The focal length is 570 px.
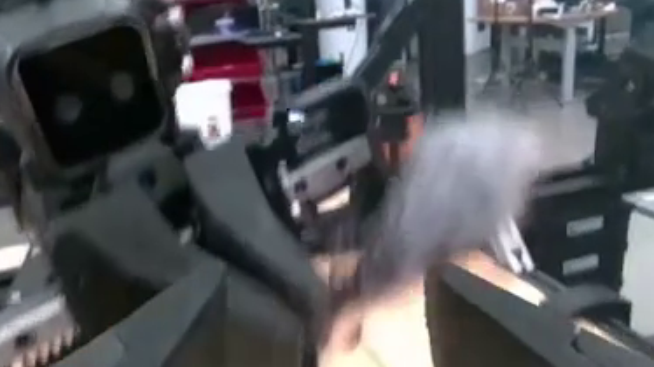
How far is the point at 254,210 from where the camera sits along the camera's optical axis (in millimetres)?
155

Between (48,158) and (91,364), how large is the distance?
131mm

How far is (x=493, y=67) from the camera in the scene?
4.453 metres

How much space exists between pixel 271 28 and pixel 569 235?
10.448 feet

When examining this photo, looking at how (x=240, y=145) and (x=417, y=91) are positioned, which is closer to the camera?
(x=240, y=145)

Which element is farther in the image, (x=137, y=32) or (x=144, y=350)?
(x=137, y=32)

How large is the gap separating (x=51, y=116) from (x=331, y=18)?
3499mm

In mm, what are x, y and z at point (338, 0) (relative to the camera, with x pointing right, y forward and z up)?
(66, 3749, 1198)

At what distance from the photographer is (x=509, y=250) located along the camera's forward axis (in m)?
0.509

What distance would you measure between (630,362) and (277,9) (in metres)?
3.853

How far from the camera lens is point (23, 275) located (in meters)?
0.508

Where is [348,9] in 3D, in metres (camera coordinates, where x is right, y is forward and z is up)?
(0.136, 3.782, 1.149)

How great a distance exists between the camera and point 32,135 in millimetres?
171

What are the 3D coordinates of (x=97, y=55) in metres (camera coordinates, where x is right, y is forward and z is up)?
(-0.075, 0.178, 0.042)

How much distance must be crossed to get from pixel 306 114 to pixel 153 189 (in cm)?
8.5

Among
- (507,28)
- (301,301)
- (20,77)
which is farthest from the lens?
(507,28)

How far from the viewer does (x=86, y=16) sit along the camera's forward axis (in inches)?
6.90

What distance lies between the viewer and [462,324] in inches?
3.56

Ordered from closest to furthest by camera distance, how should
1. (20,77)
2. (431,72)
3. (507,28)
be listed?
1. (20,77)
2. (431,72)
3. (507,28)

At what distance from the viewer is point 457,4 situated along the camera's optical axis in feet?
1.770

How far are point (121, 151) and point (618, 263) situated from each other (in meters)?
0.611

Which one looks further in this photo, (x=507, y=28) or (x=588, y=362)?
(x=507, y=28)

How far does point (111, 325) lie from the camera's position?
15.2 cm
